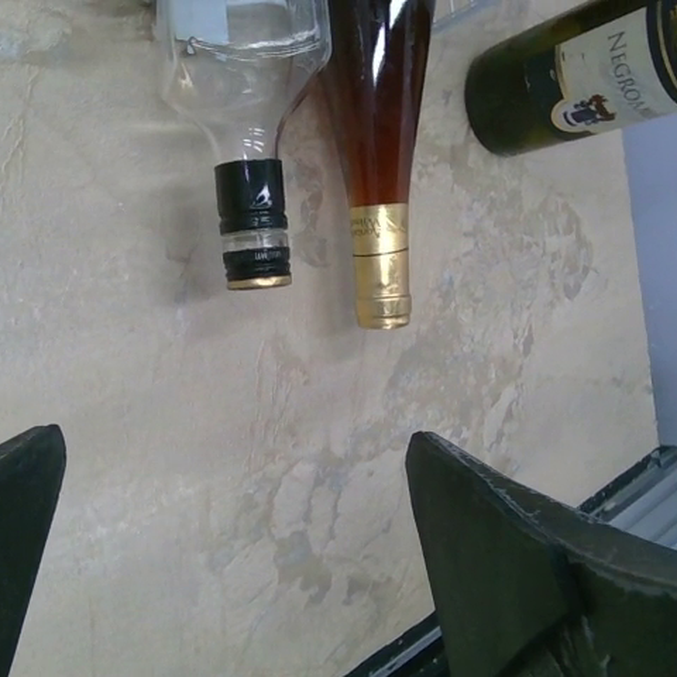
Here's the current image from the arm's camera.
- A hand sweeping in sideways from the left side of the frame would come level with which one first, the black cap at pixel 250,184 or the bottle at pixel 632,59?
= the black cap
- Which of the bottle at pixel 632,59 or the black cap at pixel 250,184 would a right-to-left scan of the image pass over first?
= the bottle
